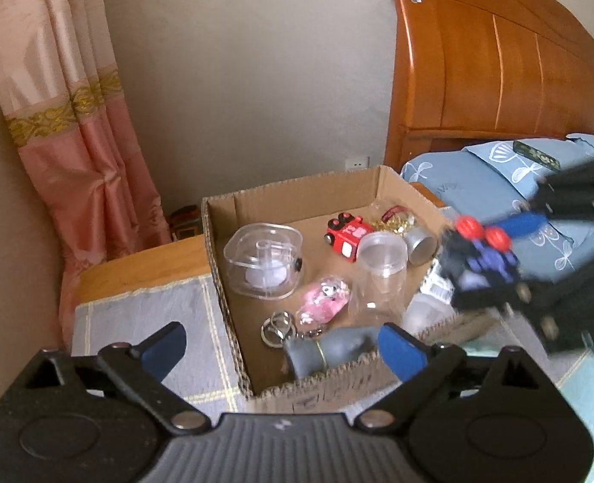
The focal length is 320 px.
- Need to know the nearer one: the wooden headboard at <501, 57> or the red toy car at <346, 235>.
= red toy car
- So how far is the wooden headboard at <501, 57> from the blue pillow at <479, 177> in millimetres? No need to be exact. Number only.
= 429
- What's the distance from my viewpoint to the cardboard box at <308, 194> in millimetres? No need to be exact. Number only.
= 405
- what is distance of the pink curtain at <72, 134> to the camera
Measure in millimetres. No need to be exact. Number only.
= 413
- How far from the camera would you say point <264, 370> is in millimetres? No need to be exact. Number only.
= 257
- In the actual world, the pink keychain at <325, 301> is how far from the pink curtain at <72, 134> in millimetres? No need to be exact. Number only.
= 478
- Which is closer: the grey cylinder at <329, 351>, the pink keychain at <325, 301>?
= grey cylinder
